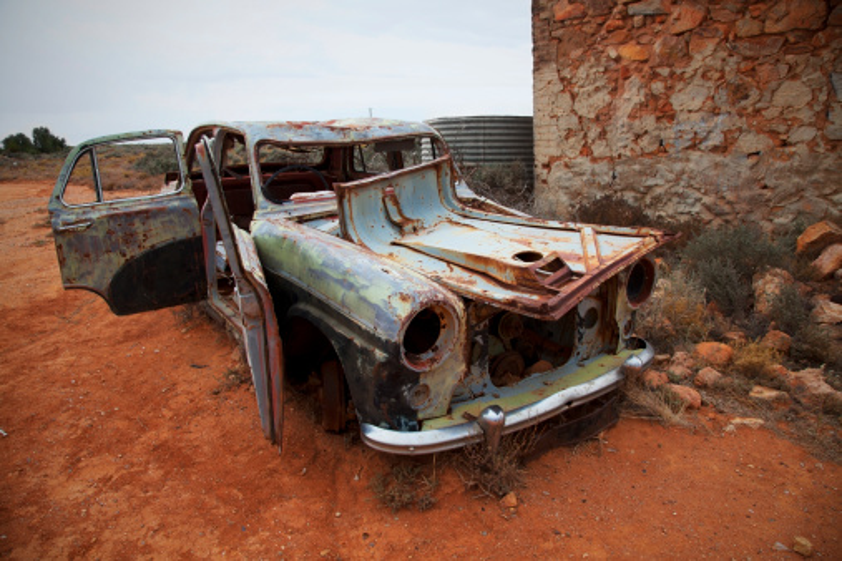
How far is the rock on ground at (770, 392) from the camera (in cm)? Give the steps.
Edge pixels: (749, 390), (787, 397)
True span ≈ 23.6 cm
Apparent span = √((787 − 749)² + (397 − 390)²) = 39 px
Focal length ≈ 500 px
Distance = focal length × true span / apparent span = 500 × 23.6 / 39 = 302.6 cm
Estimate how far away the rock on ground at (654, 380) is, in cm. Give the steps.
Edge pixels: (642, 379), (669, 379)
True span ≈ 17.2 cm
Apparent span = 669 − 642 = 27 px
Distance = focal length × true span / apparent span = 500 × 17.2 / 27 = 318.5 cm
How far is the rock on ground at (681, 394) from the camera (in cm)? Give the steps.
Edge pixels: (671, 383), (697, 408)
True span ≈ 21.9 cm
Apparent span = √((697 − 671)² + (408 − 383)²) = 36 px
Distance = focal length × true span / apparent span = 500 × 21.9 / 36 = 304.2 cm
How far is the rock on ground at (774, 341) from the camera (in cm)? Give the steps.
Edge pixels: (763, 336), (790, 348)
True span ≈ 20.2 cm
Apparent span = √((790 − 763)² + (348 − 336)²) = 30 px
Distance = focal length × true span / apparent span = 500 × 20.2 / 30 = 336.7 cm
